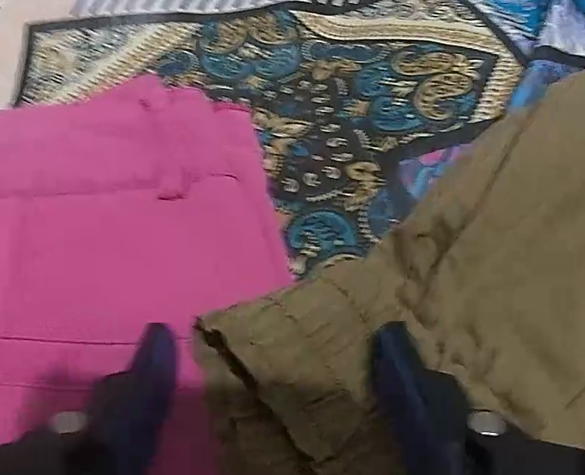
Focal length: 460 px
Prompt: What's the depth of the surface at (84, 377) in this frame?
(A) 29 mm
(B) 114 mm
(C) 14 mm
(D) 57 mm
Response: (B) 114 mm

Prompt: In terms of depth, which comes first from the camera: the surface at (515, 329) or the surface at (515, 85)?
(A) the surface at (515, 85)
(B) the surface at (515, 329)
Response: (B) the surface at (515, 329)

Prompt: Please tell me the depth of the surface at (244, 433) as seen from the camera.
(A) 108 mm
(B) 53 mm
(C) 12 mm
(D) 26 mm
Response: (A) 108 mm

